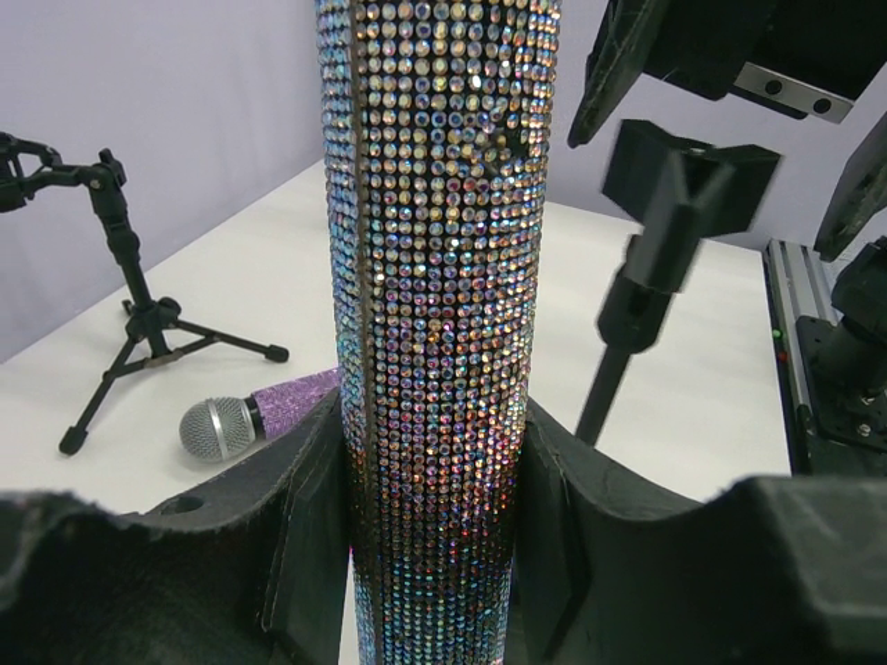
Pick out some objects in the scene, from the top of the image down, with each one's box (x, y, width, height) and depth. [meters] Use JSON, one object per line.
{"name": "black tripod stand", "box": [0, 133, 288, 323], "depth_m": 0.465}
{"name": "purple glitter microphone", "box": [179, 369, 159, 92], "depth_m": 0.408}

